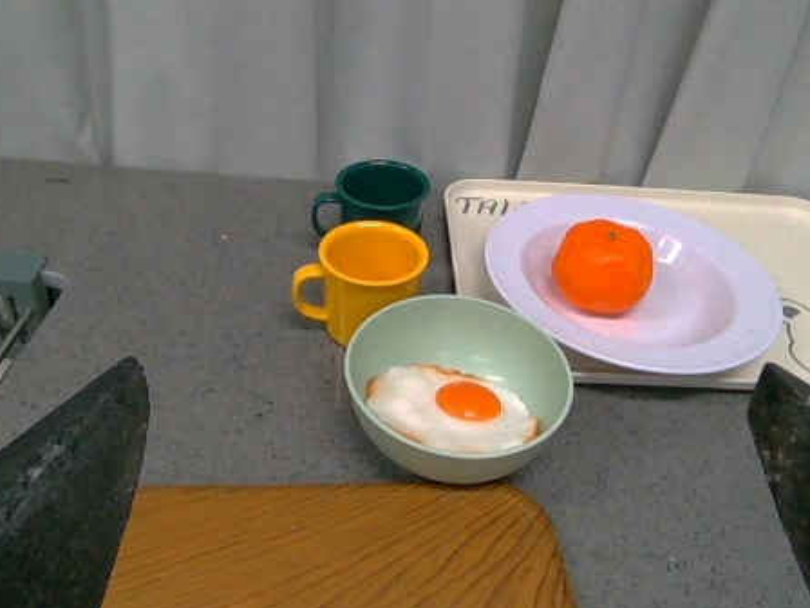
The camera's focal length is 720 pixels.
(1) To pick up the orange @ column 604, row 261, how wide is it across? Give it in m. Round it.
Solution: Probably around 0.07 m.
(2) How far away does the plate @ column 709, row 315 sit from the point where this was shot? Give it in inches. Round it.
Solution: Depth: 22 in.
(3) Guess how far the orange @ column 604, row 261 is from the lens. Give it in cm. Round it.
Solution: Its depth is about 53 cm.
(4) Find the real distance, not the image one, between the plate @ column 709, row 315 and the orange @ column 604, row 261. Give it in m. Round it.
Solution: I get 0.11 m.
